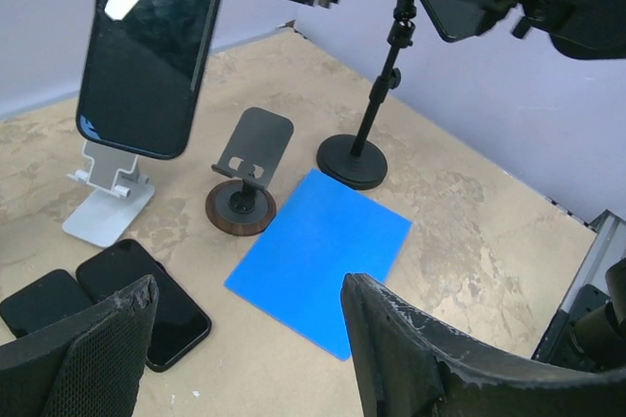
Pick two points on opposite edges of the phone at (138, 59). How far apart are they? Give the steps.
True size: about 7.1 cm
Edge pixels: (88, 49), (203, 74)
Size in pixels = sqrt((203 - 88)^2 + (74 - 49)^2) = 118 px
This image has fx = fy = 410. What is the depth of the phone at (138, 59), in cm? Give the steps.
Depth = focal length * true size / size in pixels = 410 * 7.1 / 118 = 24.7 cm
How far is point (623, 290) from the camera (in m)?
0.419
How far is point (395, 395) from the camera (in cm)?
10.3
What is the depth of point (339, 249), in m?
0.521
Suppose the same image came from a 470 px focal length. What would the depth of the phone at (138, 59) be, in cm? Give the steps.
Depth = focal length * true size / size in pixels = 470 * 7.1 / 118 = 28.3 cm
